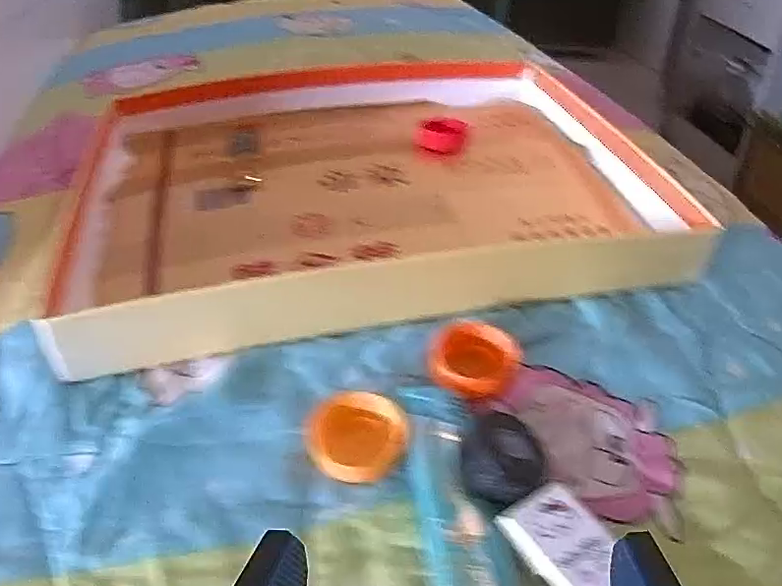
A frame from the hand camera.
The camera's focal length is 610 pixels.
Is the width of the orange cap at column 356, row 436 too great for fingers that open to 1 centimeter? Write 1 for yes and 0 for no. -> 1
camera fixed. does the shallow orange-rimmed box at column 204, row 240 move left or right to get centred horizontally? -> Right.
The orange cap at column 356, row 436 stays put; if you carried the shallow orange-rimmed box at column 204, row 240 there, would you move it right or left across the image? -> Right.
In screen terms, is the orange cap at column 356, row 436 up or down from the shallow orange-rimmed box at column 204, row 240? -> Down.
